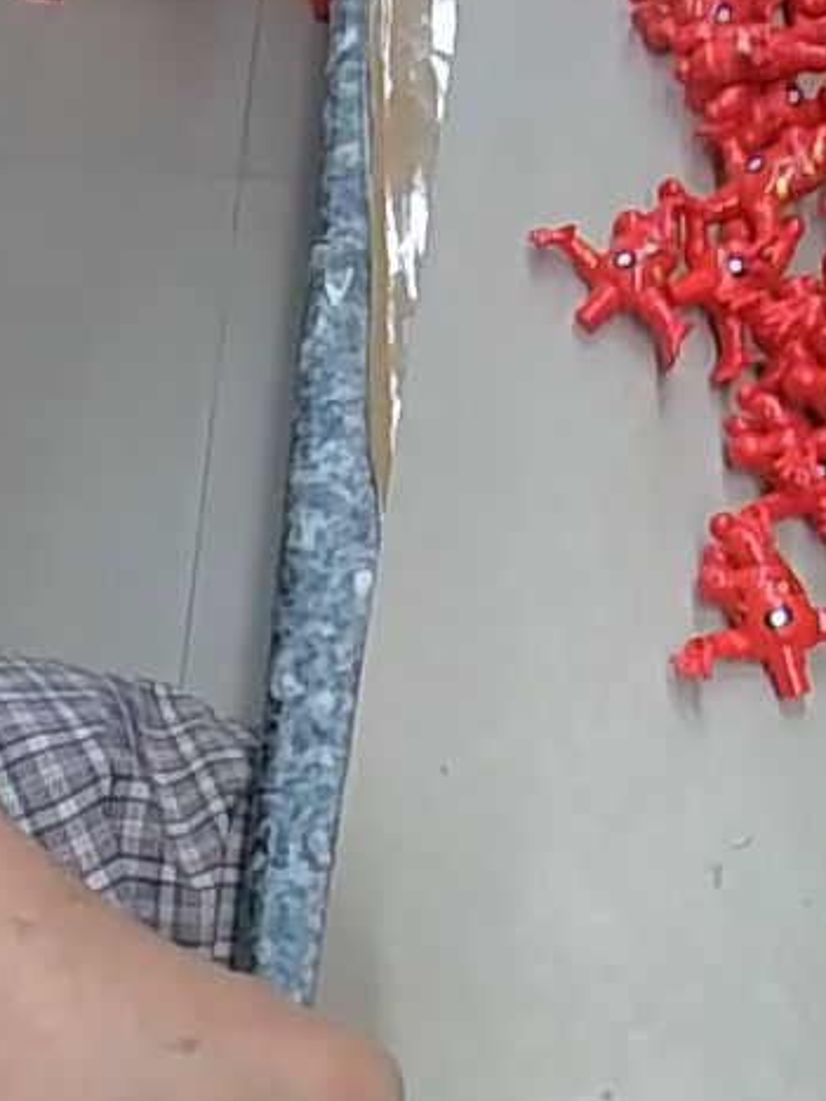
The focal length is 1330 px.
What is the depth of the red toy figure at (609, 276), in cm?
33.3
